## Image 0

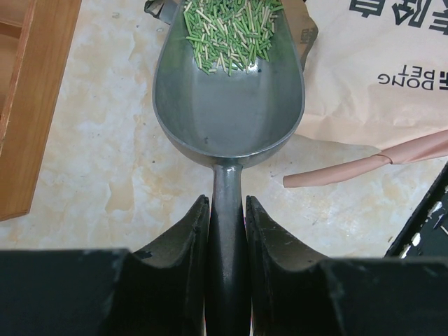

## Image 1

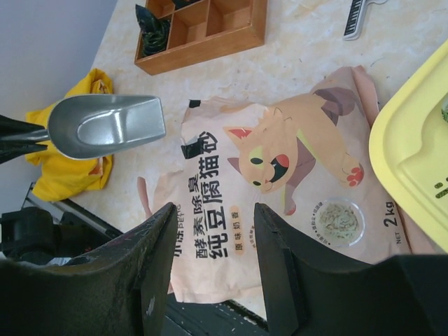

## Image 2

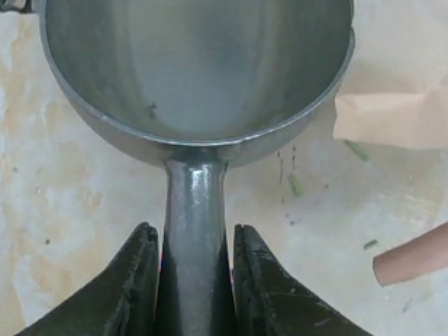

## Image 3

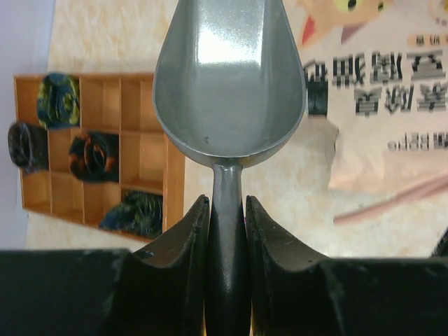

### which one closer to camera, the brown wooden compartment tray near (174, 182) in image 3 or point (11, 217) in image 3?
the brown wooden compartment tray near (174, 182) in image 3

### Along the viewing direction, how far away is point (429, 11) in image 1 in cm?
33.4 cm

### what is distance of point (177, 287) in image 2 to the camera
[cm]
12.1 cm

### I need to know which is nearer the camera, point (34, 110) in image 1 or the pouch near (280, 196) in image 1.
the pouch near (280, 196) in image 1

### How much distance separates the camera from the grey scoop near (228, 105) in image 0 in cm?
17.6 cm

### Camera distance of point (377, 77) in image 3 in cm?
23.6 cm

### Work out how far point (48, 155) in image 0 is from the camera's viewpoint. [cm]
27.6 cm

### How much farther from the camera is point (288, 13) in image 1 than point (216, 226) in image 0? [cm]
31.7 cm

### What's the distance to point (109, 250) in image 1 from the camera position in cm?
8.3 cm

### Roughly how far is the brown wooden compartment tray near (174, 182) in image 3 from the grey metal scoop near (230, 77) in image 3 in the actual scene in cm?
26.5 cm

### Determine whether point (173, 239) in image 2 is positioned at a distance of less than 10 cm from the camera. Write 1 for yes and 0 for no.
0

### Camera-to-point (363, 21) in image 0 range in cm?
15.0 cm

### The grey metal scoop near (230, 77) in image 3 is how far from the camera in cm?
17.9 cm

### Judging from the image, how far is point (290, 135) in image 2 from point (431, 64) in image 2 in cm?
5.5 cm

